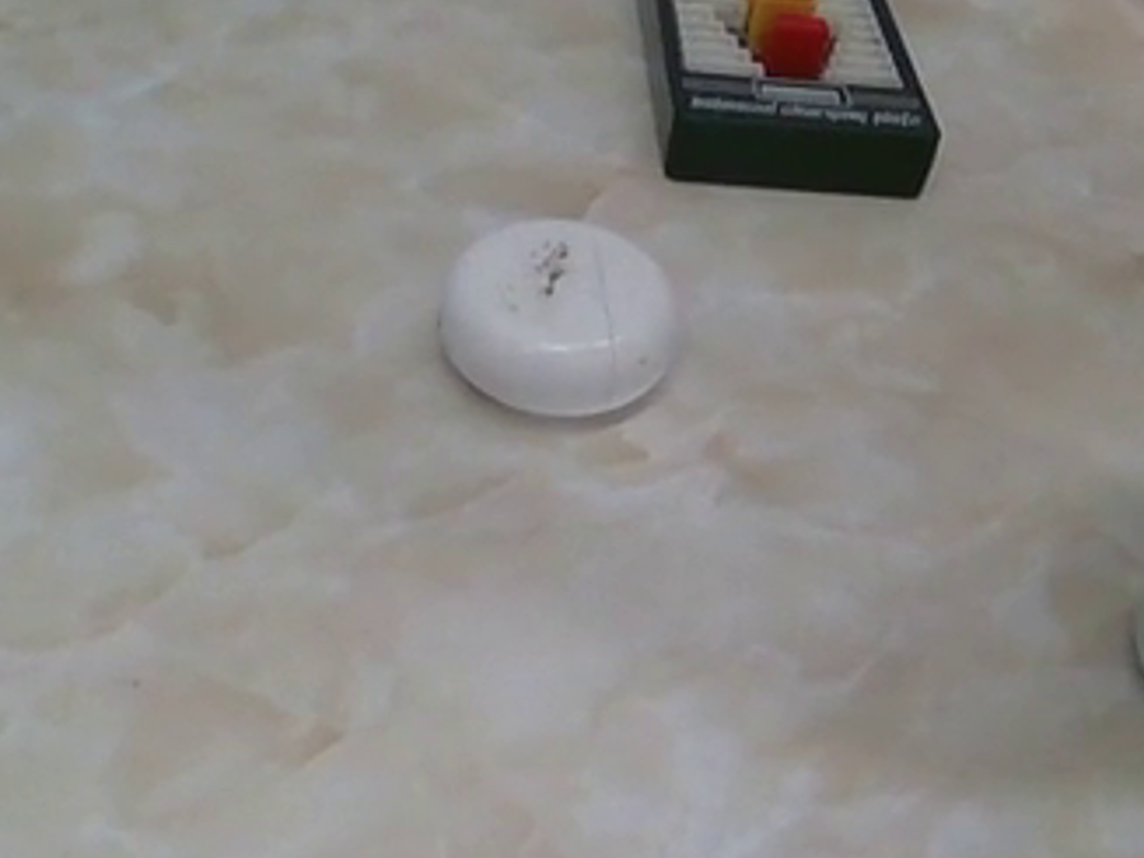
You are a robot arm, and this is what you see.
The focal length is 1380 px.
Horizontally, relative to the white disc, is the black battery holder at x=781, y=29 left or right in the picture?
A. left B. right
B
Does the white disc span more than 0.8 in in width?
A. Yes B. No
A
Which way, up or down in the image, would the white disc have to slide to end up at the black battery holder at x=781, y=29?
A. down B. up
B
